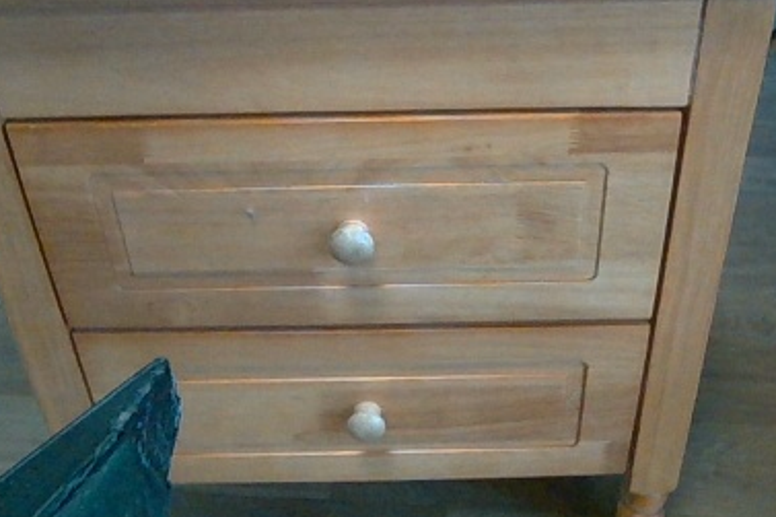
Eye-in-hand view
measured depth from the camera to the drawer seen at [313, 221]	47.7 centimetres
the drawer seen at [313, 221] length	36.7 centimetres
